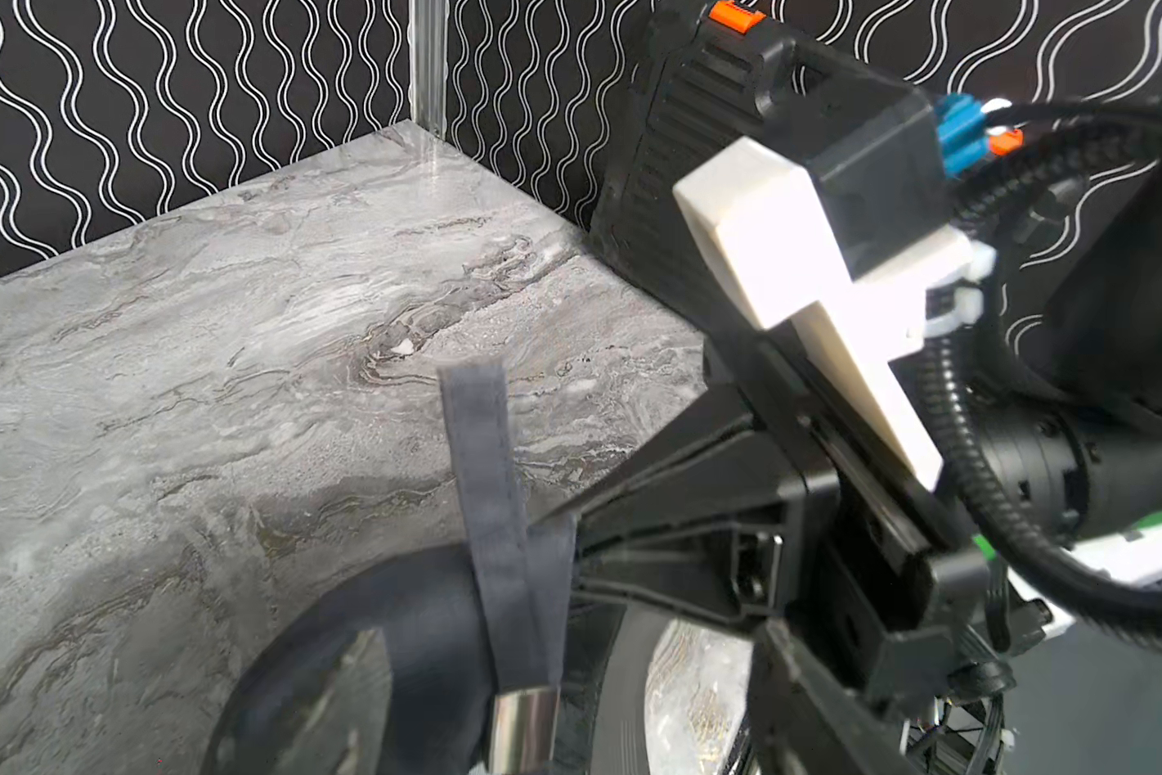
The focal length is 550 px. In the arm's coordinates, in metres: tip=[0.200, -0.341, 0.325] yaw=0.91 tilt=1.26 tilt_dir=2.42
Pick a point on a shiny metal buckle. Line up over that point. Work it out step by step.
Shiny metal buckle: pixel (522, 735)
Spot straight below the gripper: (514, 752)
Gap right in the image ≈ 0.001 m
Gap up in the image ≈ 0.003 m
Image right, in the arm's axes = (cos(yaw), sin(yaw)) = (cos(0.91), sin(0.91)) = (0.614, 0.790)
Image up, in the arm's axes = (-sin(yaw), cos(yaw)) = (-0.790, 0.614)
Move = gap right × image right + gap up × image up = 0.001 × (0.614, 0.790) + 0.003 × (-0.790, 0.614) = (-0.002, 0.003) m
Goal = tip + move = (0.200, -0.341) + (-0.002, 0.003) = (0.198, -0.338) m
Distance to move = √((-0.002)² + 0.003²) = 0.004 m
Lined up already (within 0.02 m)? 0.004 < 0.02, so yes
